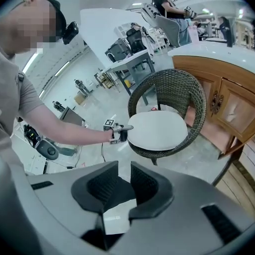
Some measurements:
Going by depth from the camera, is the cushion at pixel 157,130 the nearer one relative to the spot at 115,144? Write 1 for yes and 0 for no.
1
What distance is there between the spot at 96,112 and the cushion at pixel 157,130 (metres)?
About 2.225 metres apart.
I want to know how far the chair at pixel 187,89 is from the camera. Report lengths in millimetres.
325 millimetres from the camera.
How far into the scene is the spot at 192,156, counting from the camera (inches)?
Roughly 23.8 inches.
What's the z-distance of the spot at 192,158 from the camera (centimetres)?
Around 59.6 centimetres.
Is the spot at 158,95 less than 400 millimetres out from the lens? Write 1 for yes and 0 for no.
0
